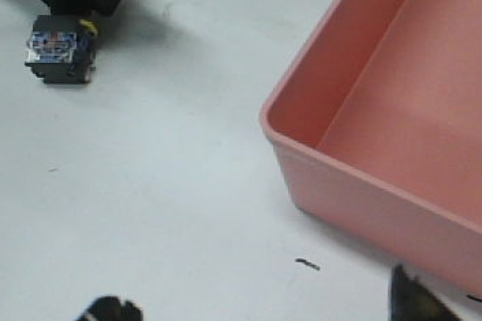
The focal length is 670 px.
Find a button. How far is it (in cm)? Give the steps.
Position in the image: (62, 45)
Endpoints: (57, 84), (65, 17)
Size in the image = √((65 − 57)² + (84 − 17)²) = 67 px
Actual size ≈ 4.6 cm
Depth = focal length × actual size / size in the image = 670 × 4.6 / 67 = 46.0 cm
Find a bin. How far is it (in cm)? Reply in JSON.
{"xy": [361, 187], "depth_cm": 32.1}
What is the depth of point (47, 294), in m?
0.402
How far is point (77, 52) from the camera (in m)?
0.453
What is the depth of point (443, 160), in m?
0.415
